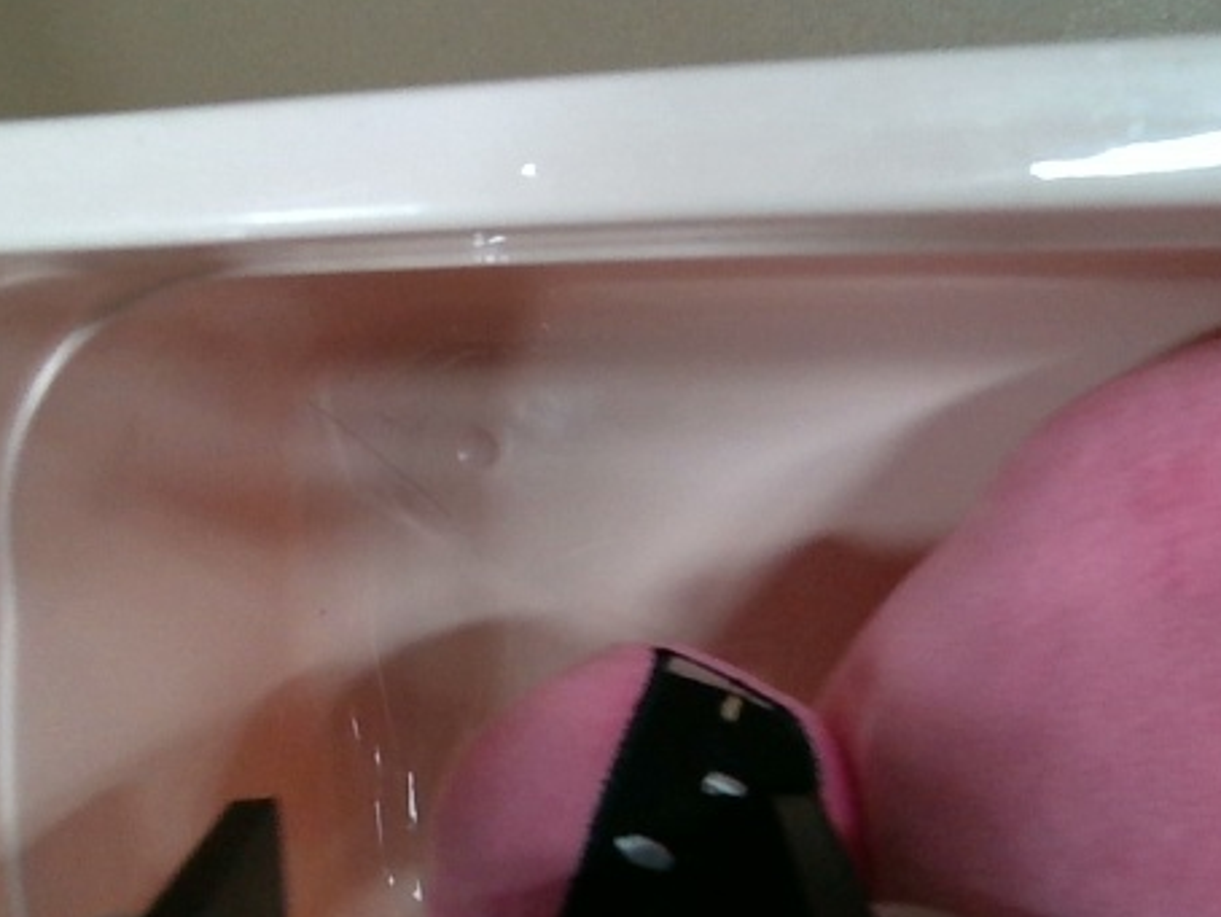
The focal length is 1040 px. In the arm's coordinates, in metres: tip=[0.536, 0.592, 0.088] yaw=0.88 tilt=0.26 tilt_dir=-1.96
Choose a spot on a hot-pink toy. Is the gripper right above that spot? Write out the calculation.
Hot-pink toy: at (1182, 668)
Going straight down, the gripper lands at: (527, 832)
Offset right in the picture ≈ 0.088 m
Offset up in the picture ≈ 0.040 m
Picture right, in the arm's axes = (cos(yaw), sin(yaw)) = (cos(0.88), sin(0.88)) = (0.637, 0.771)
Picture up, in the arm's axes = (-sin(yaw), cos(yaw)) = (-0.771, 0.637)
Move = offset right × picture right + offset up × picture up = 0.088 × (0.637, 0.771) + 0.040 × (-0.771, 0.637) = (0.025, 0.093) m
New position = tip + move = (0.536, 0.592) + (0.025, 0.093) = (0.561, 0.685) m
Length of the move = √(0.025² + 0.093²) = 0.096 m
Lined up (within 0.02 m)? 0.096 ≥ 0.02, so no
